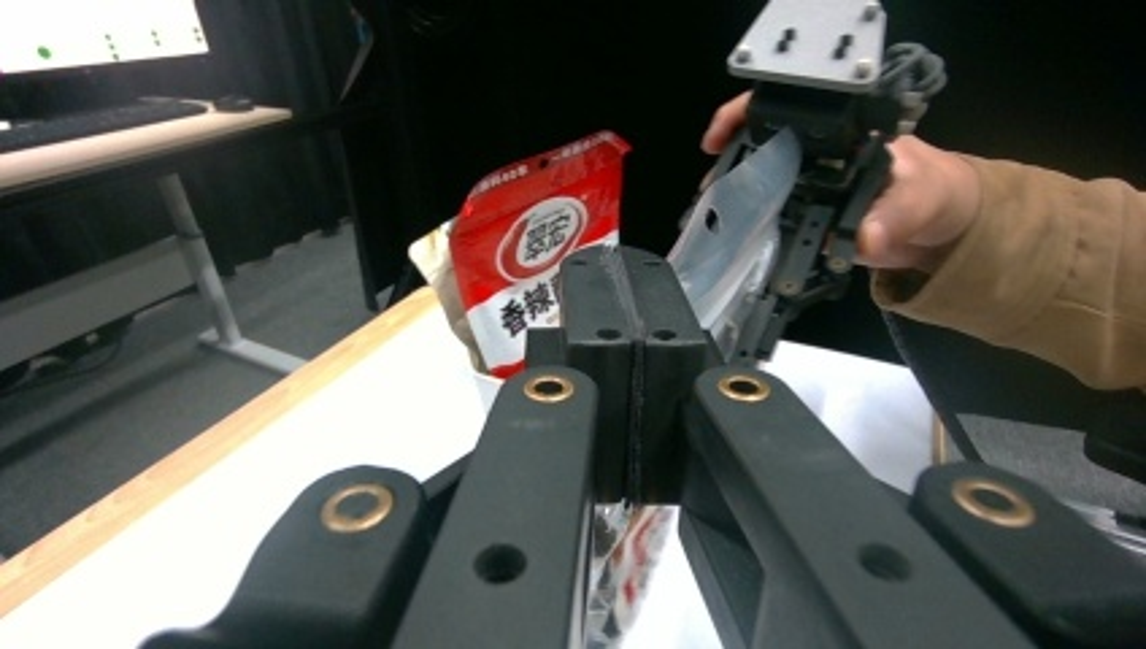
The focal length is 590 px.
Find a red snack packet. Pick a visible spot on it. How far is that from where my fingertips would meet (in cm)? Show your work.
Where the fingertips would meet: at (598, 299), depth ≈ 10.8 cm
Red snack packet: at (541, 206), depth ≈ 42.8 cm
Forward = object depth − fingertip depth = 42.8 − 10.8 = 32.0 cm
Right of the fingertips ≈ -2.7 cm
Down from the fingertips ≈ -8.2 cm
Total distance = √(forward² + right² + down²) = √(32.0² + (-2.7)² + (-8.2)²) = 33.1 cm
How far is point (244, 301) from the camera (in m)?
2.135
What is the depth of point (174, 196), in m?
1.518
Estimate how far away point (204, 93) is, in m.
1.972
